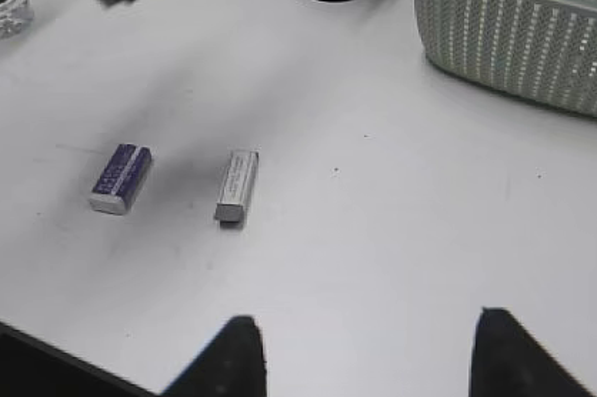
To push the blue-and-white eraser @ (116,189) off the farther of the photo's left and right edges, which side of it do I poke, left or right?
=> left
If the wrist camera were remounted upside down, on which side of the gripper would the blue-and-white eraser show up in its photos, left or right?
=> right
